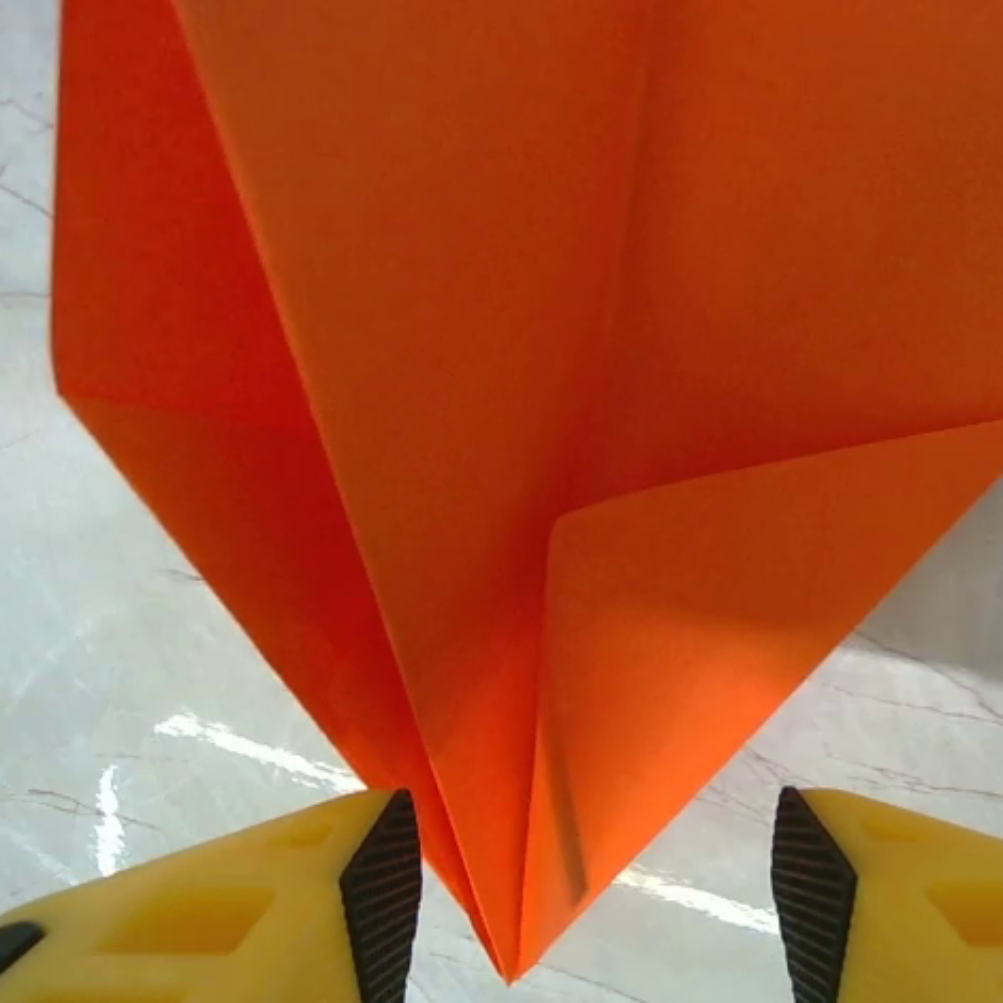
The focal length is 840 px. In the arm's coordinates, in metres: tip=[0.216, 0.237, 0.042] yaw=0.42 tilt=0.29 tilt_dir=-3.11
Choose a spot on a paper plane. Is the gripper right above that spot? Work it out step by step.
Paper plane: pixel (547, 321)
Spot straight below the gripper: (640, 714)
Error right in the picture ≈ -0.009 m
Error up in the picture ≈ 0.052 m
Picture right, in the arm's axes = (cos(yaw), sin(yaw)) = (cos(0.42), sin(0.42)) = (0.913, 0.408)
Picture up, in the arm's axes = (-sin(yaw), cos(yaw)) = (-0.408, 0.913)
Move = error right × picture right + error up × picture up = -0.009 × (0.913, 0.408) + 0.052 × (-0.408, 0.913) = (-0.029, 0.044) m
Target = tip + move = (0.216, 0.237) + (-0.029, 0.044) = (0.187, 0.281) m
Distance to move = √((-0.029)² + 0.044²) = 0.053 m
Lined up (within 0.02 m)? 0.053 ≥ 0.02, so no
